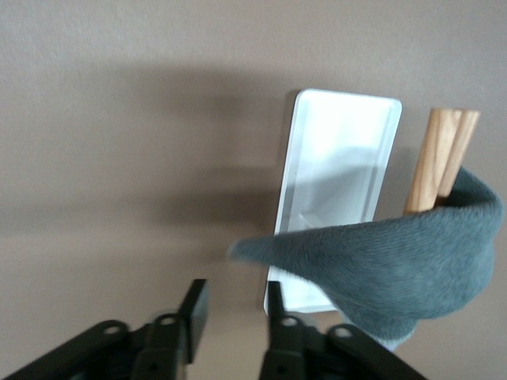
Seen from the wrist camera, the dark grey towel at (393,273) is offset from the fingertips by 9 cm to the right.
